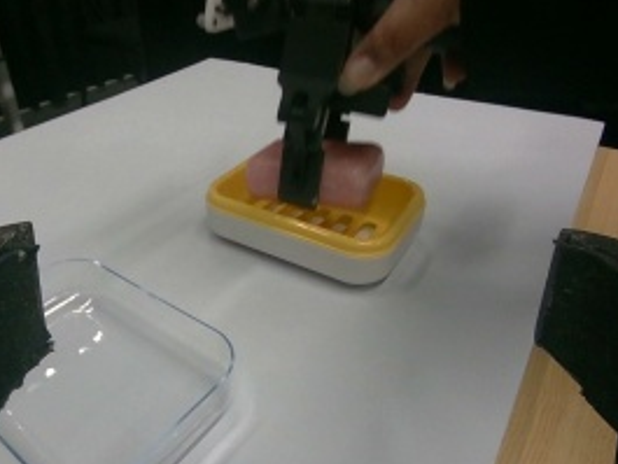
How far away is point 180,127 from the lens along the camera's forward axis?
522 mm

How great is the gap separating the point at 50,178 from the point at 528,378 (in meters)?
0.386

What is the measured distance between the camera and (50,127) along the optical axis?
1.681 feet

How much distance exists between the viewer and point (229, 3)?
0.881 ft

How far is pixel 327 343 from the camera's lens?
0.898ft

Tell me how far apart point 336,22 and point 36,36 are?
228.5 centimetres

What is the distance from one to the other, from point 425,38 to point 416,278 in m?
0.142

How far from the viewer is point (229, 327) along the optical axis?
0.280 m

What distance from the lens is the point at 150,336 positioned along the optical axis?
269 mm

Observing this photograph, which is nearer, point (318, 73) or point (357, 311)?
point (318, 73)

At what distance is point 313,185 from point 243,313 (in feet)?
0.275

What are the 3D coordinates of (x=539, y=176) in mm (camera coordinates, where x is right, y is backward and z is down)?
(190, -449, -47)

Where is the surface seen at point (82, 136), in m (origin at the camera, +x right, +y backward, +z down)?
(-0.232, -0.492, -0.098)

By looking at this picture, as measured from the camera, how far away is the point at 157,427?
22.3cm

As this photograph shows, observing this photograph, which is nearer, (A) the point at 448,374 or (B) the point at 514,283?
(A) the point at 448,374

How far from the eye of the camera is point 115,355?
0.257 m

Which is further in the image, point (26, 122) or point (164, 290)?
point (26, 122)

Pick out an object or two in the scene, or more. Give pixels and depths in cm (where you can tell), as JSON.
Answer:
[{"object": "yellow soap dish", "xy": [332, 232]}, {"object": "soap bar", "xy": [355, 164], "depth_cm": 30.4}]
